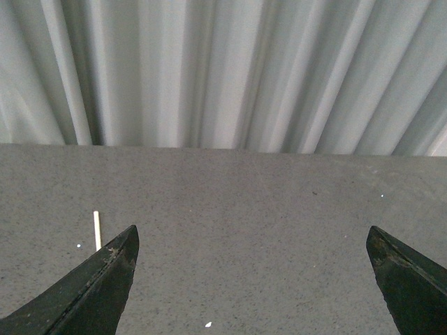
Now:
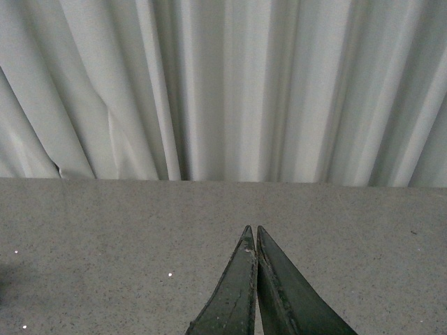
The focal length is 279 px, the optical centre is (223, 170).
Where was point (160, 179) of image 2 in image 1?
[66, 144]
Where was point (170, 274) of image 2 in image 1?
[78, 245]
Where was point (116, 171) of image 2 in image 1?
[8, 133]
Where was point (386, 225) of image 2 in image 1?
[293, 187]
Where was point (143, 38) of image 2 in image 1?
out of view
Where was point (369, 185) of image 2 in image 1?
[281, 152]
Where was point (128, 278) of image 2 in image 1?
[27, 254]
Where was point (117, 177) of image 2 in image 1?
[10, 141]
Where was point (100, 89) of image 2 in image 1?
out of view
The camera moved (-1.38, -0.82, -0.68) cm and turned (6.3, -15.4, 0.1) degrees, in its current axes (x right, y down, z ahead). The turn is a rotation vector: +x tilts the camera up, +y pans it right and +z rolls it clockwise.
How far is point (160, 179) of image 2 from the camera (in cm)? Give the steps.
In image 1: (66, 144)
Lens distortion: small
Without the rotation = (66, 144) rotated by (-6.3, 15.4, -0.1) degrees = (154, 176)
Shift in x = 154 - 160 = -6 px, too small to triangulate
Depth by eye ~ 69.5 cm
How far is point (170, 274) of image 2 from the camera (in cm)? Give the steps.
In image 1: (78, 245)
Lens distortion: small
Without the rotation = (78, 245) rotated by (-6.3, 15.4, -0.1) degrees = (160, 270)
Shift in x = 160 - 170 = -10 px
Pixels from centre = 160 - 223 = -63 px
Depth = (focal length * move right - pixels from centre * move ahead) / shift = (279 * (-1.38) - (-63) * (-0.68)) / (-10) = (-385.02 - 42.84) / (-10) = -427.86 / (-10) = 42.8 cm
